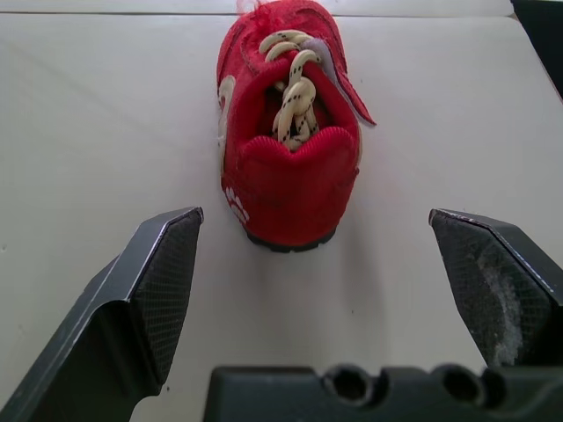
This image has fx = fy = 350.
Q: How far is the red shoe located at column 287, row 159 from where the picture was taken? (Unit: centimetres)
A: 10.9 centimetres.
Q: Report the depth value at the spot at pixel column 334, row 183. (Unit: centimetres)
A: 12.1 centimetres.
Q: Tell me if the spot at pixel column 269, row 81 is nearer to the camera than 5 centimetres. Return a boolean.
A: False
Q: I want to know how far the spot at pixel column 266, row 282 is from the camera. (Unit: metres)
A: 0.146 metres.
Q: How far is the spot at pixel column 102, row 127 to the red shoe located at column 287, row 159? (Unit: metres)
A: 0.134 metres.
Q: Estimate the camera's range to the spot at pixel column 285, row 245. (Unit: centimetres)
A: 15.2 centimetres.
